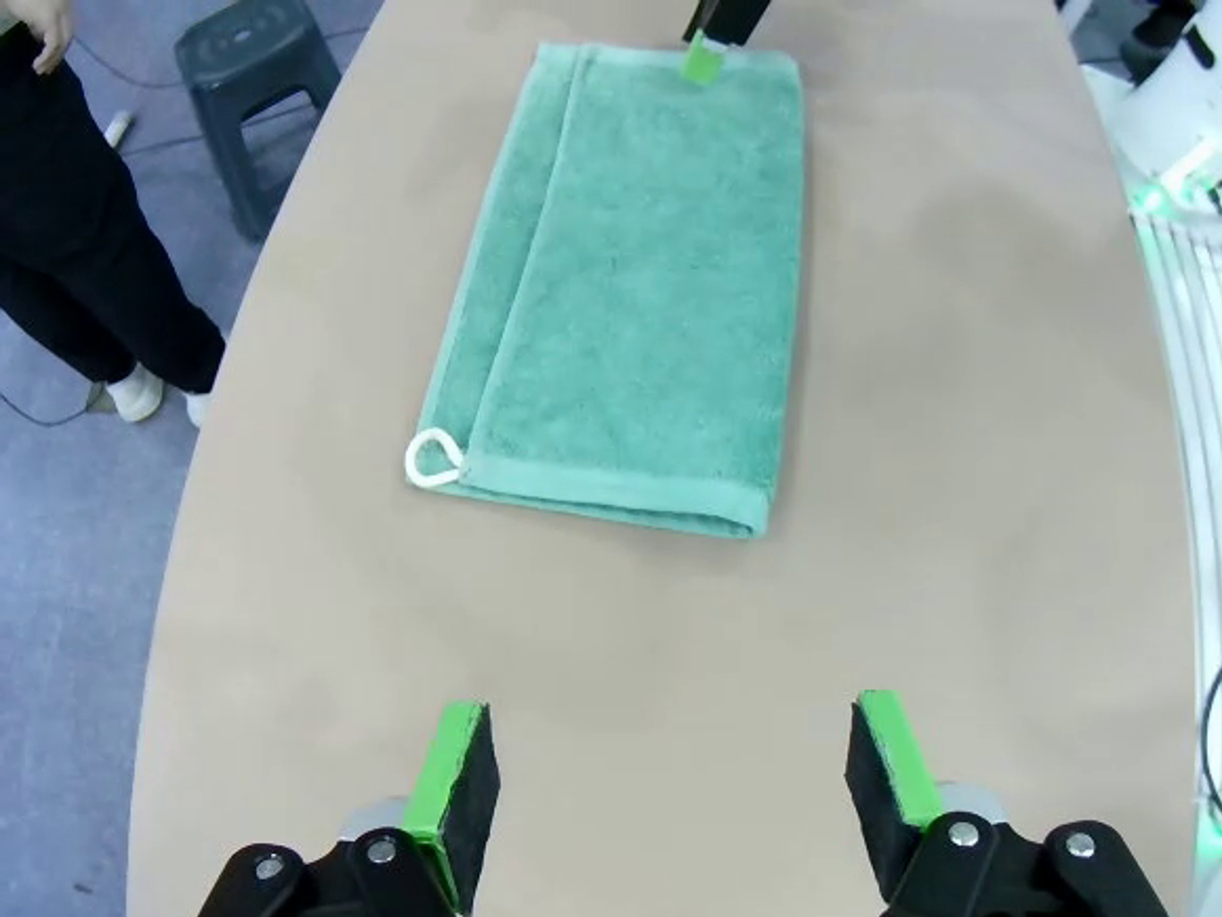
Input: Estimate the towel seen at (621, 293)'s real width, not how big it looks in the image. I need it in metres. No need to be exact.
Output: 0.19 metres
